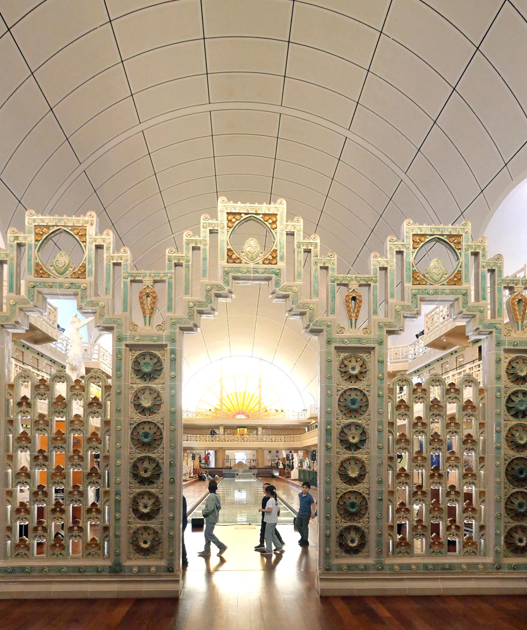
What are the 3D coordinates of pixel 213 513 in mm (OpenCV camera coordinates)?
(-1052, 4158, 13736)

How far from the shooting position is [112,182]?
808 inches

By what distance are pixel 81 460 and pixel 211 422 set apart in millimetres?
46963

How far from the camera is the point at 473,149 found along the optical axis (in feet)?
50.2

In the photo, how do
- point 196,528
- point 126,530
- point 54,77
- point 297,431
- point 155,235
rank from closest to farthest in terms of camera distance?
point 126,530 → point 54,77 → point 196,528 → point 155,235 → point 297,431

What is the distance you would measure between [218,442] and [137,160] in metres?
38.5

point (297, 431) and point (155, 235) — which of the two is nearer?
point (155, 235)

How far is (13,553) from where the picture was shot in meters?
10.0

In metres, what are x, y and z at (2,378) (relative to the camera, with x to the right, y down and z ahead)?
(-4.11, 1.00, 10.33)

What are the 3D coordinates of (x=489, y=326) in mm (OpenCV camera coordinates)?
(3679, 194, 10786)

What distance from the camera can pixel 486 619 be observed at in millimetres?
8809

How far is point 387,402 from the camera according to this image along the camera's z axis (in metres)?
10.6

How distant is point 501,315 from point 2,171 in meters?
11.5

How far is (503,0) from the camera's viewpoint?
11837 millimetres

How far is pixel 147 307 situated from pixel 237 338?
4155cm

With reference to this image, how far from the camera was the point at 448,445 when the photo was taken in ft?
64.3

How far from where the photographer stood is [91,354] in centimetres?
2828

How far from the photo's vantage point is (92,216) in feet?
34.8

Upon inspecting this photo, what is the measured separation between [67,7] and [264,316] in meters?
32.5

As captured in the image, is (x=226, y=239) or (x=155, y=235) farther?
(x=155, y=235)

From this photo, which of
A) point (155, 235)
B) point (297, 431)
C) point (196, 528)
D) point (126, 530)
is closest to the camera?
point (126, 530)

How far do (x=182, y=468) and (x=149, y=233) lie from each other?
17.1 metres

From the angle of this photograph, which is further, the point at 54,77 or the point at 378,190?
the point at 378,190
